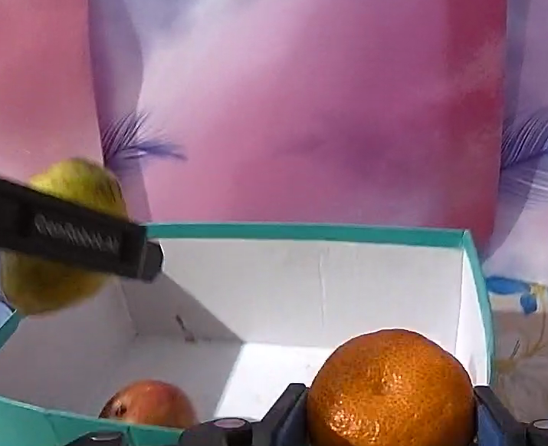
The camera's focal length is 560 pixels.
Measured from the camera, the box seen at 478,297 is 31.8 cm away.
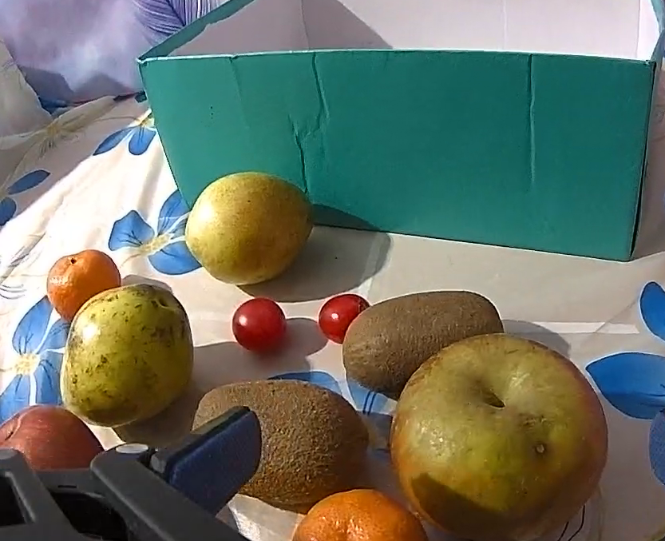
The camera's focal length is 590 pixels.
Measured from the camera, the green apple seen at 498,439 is 15.8 cm away.
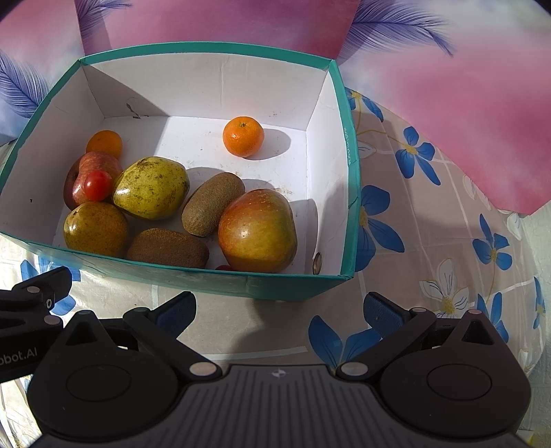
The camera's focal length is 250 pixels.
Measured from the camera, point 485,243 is 28.6 cm away.
